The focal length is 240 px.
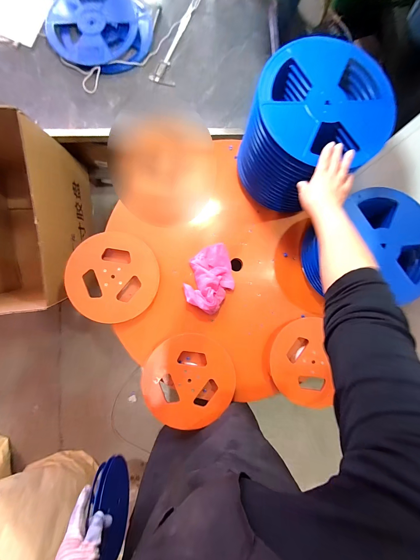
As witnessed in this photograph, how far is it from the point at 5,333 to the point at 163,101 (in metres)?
1.226

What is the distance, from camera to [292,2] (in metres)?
1.133

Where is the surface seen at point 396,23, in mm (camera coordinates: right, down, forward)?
(858, -1182, 1121)

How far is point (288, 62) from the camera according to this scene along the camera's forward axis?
57.1cm

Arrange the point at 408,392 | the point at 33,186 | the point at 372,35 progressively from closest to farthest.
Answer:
1. the point at 408,392
2. the point at 33,186
3. the point at 372,35

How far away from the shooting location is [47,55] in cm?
83.4

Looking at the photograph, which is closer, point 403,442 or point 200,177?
point 403,442

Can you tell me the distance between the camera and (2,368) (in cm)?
114.9

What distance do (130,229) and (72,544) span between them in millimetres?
692

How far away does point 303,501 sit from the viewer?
0.224 m

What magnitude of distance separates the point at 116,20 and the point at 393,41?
126.3 centimetres

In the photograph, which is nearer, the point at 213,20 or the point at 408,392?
the point at 408,392

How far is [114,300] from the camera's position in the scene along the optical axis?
73.3 centimetres

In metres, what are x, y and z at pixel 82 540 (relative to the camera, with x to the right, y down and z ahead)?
(-0.203, 0.415, 0.388)

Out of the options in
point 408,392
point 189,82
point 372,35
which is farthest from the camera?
point 372,35

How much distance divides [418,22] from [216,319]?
153.6cm

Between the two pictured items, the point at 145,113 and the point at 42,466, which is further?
the point at 42,466

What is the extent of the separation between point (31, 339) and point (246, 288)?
42.50 inches

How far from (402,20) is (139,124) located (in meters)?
1.307

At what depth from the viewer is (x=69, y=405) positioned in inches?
47.97

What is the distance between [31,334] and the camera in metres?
1.173

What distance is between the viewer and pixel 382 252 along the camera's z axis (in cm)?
65.3

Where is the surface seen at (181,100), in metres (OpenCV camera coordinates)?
(-0.102, -0.646, 0.874)
